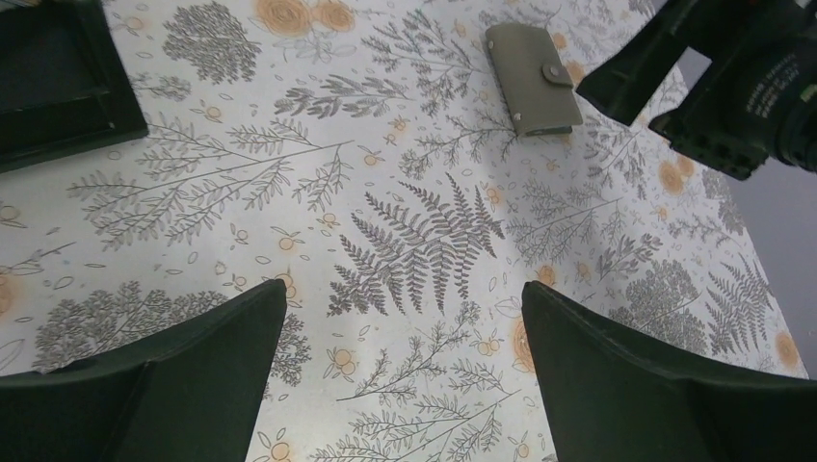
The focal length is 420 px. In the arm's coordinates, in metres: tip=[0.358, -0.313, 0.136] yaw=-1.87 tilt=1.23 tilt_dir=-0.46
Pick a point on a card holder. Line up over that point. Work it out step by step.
Card holder: pixel (532, 72)
Where the gripper would land: (319, 323)
Offset right in the picture: about 0.172 m
Offset up in the picture: about 0.233 m
Picture right, in the arm's axes = (cos(yaw), sin(yaw)) = (cos(-1.87), sin(-1.87)) = (-0.295, -0.956)
Picture up, in the arm's axes = (-sin(yaw), cos(yaw)) = (0.956, -0.295)
Move = offset right * picture right + offset up * picture up = 0.172 * (-0.295, -0.956) + 0.233 * (0.956, -0.295) = (0.172, -0.233) m
Target = tip + move = (0.358, -0.313) + (0.172, -0.233) = (0.530, -0.546) m
Distance to move = sqrt(0.172^2 + (-0.233)^2) = 0.290 m
Lined up to begin with (within 0.02 m)? 0.290 >= 0.02, so no
